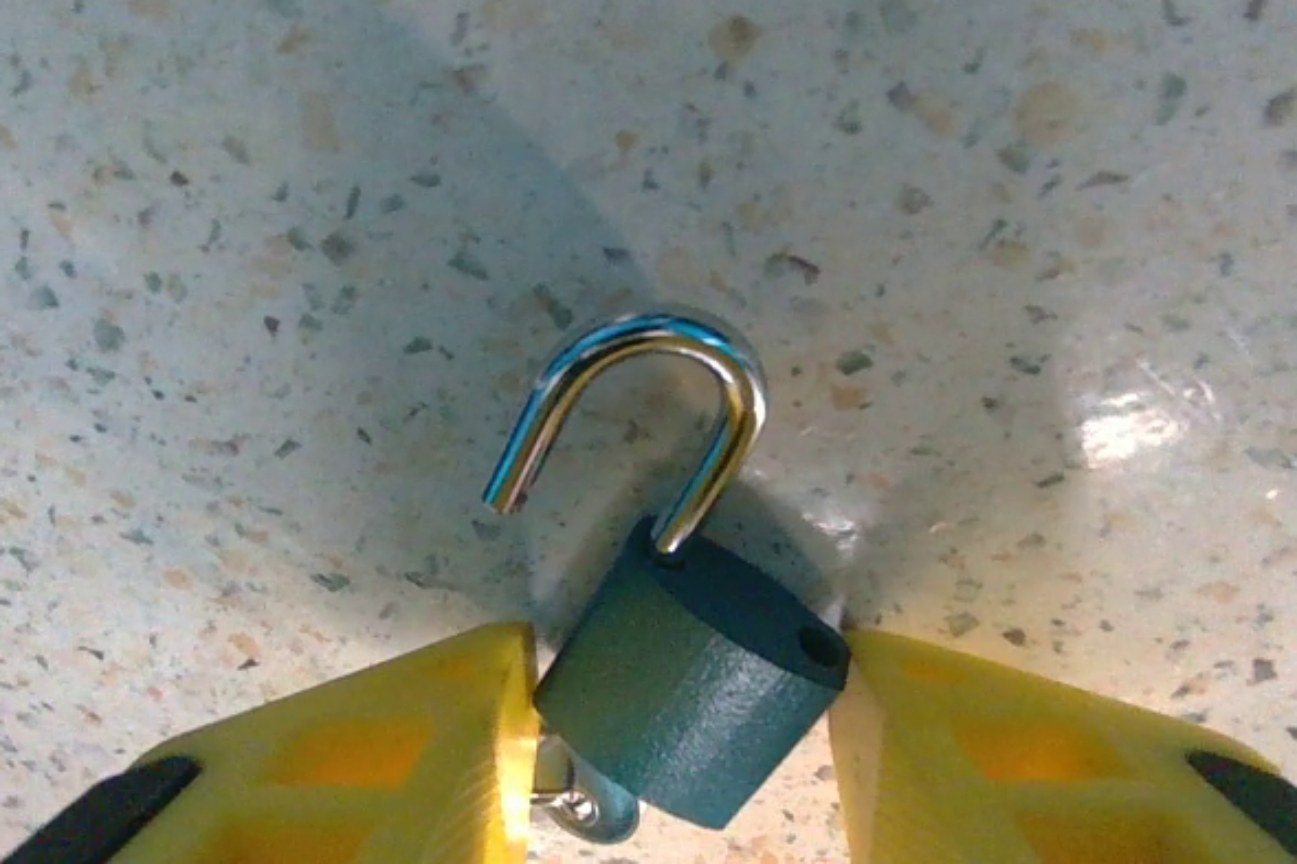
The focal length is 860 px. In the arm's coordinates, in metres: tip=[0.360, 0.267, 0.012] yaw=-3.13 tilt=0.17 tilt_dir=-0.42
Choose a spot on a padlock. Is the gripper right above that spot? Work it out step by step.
Padlock: pixel (695, 671)
Going straight down, the gripper lands at: (684, 664)
Gap right in the image ≈ 0.003 m
Gap up in the image ≈ 0.011 m
Image right, in the arm's axes = (cos(yaw), sin(yaw)) = (cos(-3.13), sin(-3.13)) = (-1.000, -0.012)
Image up, in the arm's axes = (-sin(yaw), cos(yaw)) = (0.012, -1.000)
Move = gap right × image right + gap up × image up = 0.003 × (-1.000, -0.012) + 0.011 × (0.012, -1.000) = (-0.003, -0.011) m
Target = tip + move = (0.360, 0.267) + (-0.003, -0.011) = (0.357, 0.256) m
Length of the move = √((-0.003)² + (-0.011)²) = 0.011 m
Lined up (within 0.02 m)? 0.011 < 0.02, so yes
